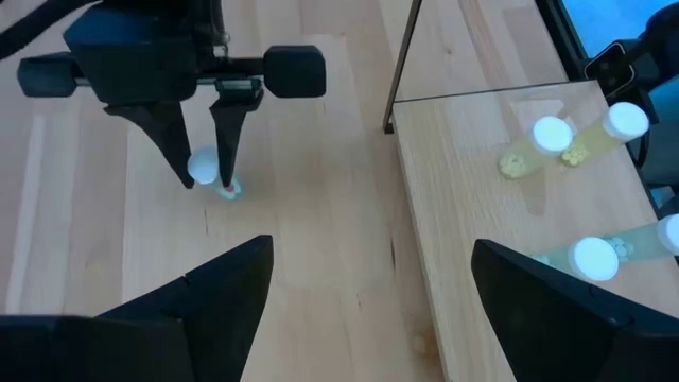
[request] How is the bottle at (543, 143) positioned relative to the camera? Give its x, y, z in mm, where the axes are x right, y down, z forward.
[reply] 135, -34, 229
